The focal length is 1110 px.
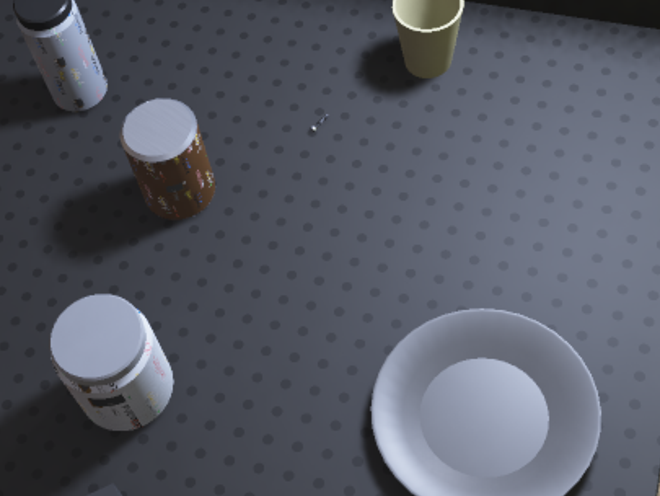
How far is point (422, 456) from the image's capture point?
3.173ft

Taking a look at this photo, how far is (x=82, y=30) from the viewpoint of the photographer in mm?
1128

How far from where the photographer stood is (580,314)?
3.390ft

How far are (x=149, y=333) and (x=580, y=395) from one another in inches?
14.99

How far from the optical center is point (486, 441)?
974 mm

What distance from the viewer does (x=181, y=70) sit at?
1.222 meters

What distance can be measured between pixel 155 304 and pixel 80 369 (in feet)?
0.549

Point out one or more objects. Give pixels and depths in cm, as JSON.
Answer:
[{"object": "jar", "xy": [61, 44], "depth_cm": 111.0}, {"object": "plate", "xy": [486, 415], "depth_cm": 98.6}, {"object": "cup", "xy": [427, 12], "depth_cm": 117.6}, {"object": "can", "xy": [168, 159], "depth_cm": 103.1}]

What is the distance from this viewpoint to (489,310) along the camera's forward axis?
1.021m

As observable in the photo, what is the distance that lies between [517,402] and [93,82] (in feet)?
1.819

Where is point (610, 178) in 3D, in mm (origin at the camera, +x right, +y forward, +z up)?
(276, 1105, 68)

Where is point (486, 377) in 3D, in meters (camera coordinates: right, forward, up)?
(0.141, 1.004, -0.117)

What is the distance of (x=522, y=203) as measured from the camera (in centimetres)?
109.9

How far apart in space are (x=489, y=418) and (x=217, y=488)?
0.249m

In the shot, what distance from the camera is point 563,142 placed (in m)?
1.132

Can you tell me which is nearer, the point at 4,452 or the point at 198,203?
the point at 4,452
